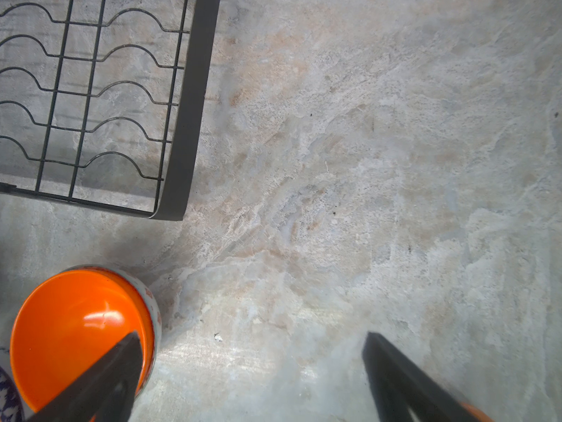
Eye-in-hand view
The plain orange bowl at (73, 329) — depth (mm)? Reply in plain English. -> The distance between the lens and the plain orange bowl at (73, 329) is 194 millimetres.
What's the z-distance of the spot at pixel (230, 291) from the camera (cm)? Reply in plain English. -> The distance from the camera to the spot at pixel (230, 291) is 23.8 centimetres.
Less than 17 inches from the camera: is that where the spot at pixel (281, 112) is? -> Yes
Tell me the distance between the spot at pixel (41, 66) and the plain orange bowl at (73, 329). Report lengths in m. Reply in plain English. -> From the spot at pixel (41, 66) to the plain orange bowl at (73, 329) it is 0.277 metres.
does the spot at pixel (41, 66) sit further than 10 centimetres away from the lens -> Yes
